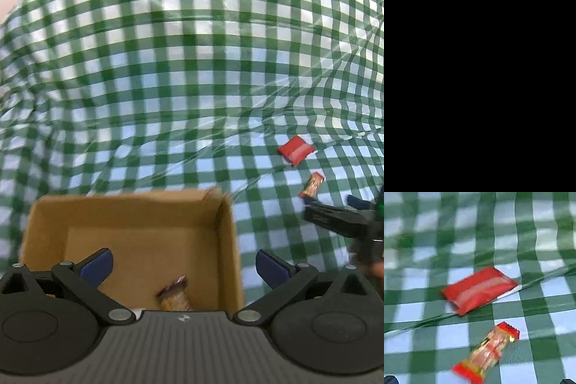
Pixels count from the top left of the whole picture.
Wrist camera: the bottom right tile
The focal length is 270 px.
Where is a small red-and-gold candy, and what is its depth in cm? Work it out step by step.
Position in the image: (487, 353)
Opposite edges: (464, 379), (515, 328)
Size in the image = √((515 - 464)² + (379 - 328)²) = 72 px
Physical size ≈ 7.2 cm
Depth = focal length · physical size / size in the image = 270 · 7.2 / 72 = 27.0 cm
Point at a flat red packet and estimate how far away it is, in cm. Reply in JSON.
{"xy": [480, 290], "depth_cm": 31.1}
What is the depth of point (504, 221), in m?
0.376
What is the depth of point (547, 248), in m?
0.363
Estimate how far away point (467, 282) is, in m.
0.325
